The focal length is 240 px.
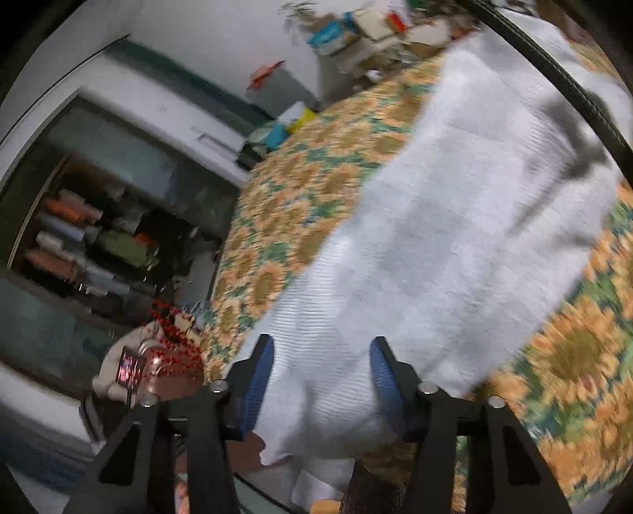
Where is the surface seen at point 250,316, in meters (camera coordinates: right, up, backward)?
(-0.103, -0.064, -0.362)

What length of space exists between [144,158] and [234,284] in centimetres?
212.0

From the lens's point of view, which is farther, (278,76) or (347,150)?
(278,76)

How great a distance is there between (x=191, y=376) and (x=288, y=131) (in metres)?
2.101

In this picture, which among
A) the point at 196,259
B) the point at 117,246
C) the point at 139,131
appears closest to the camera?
the point at 139,131

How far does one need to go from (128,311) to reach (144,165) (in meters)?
1.575

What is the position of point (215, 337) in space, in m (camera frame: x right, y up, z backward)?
(-0.196, -0.121, -0.430)

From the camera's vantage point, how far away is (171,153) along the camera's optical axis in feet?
5.889

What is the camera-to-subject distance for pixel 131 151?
58.20 inches

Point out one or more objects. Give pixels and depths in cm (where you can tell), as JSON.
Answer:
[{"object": "table", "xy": [277, 222], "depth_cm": 42.1}, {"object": "sweater", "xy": [454, 237]}, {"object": "black cable", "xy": [554, 59]}]

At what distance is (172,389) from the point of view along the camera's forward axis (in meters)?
0.548

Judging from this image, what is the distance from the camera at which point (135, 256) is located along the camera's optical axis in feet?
7.199

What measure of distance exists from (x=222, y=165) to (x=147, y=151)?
81.0 cm

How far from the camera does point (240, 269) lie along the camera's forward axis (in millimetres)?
452

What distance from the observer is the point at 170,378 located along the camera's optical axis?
0.551 meters

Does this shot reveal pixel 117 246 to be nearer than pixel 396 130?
No

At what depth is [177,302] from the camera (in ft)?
9.023

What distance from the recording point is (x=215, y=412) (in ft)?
0.214
